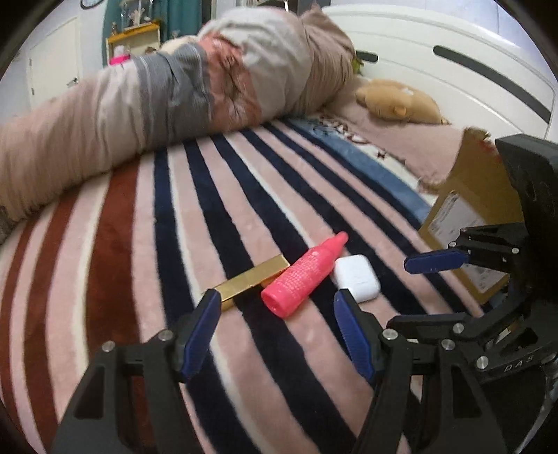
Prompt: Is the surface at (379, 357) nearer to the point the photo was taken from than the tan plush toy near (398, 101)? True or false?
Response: True

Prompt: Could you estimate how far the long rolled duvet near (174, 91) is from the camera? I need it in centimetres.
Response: 31.4 centimetres

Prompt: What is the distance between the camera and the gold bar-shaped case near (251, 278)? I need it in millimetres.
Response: 194 millimetres

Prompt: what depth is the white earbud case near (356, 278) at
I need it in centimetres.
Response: 20.0 centimetres

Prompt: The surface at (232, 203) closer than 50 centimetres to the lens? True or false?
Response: True

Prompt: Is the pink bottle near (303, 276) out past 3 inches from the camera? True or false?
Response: True

